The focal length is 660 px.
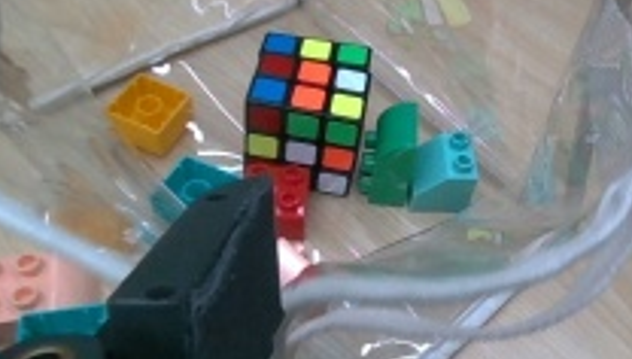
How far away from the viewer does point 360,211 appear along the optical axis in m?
0.345

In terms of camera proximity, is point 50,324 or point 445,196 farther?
point 445,196

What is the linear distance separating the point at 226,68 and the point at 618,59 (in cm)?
26.3

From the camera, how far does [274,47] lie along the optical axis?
0.336 meters

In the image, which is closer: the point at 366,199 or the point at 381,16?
the point at 366,199

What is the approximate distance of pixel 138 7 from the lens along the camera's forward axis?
0.425 metres

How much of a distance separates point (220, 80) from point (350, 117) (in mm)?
120

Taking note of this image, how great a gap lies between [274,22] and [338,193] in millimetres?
147

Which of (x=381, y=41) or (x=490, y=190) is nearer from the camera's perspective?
(x=490, y=190)

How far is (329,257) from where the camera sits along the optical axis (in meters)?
0.326

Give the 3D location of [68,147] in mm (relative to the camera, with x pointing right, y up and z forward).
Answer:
(-124, 16, 359)

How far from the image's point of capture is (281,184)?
0.331 metres

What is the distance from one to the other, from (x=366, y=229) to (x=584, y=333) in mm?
119

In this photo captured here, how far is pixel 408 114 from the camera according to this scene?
1.074 feet

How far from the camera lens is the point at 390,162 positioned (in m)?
0.322

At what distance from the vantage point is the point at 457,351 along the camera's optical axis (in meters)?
0.297

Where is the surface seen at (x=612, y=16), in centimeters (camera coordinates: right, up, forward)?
(9.3, 5.1, 19.5)

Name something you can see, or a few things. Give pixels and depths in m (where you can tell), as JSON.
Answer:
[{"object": "cube", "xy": [308, 111], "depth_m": 0.310}, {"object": "red brick", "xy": [287, 199]}, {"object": "green brick", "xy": [393, 153], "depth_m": 0.319}, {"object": "yellow brick", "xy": [150, 111], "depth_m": 0.360}]
